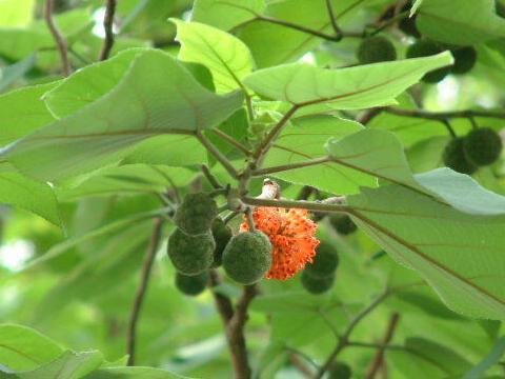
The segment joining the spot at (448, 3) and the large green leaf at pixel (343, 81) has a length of 16.6 cm.
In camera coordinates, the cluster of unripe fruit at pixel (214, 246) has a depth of 57.9 cm.
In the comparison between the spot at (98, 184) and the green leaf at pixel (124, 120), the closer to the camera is the green leaf at pixel (124, 120).
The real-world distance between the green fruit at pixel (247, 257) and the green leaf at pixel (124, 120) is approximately 8.0 cm.
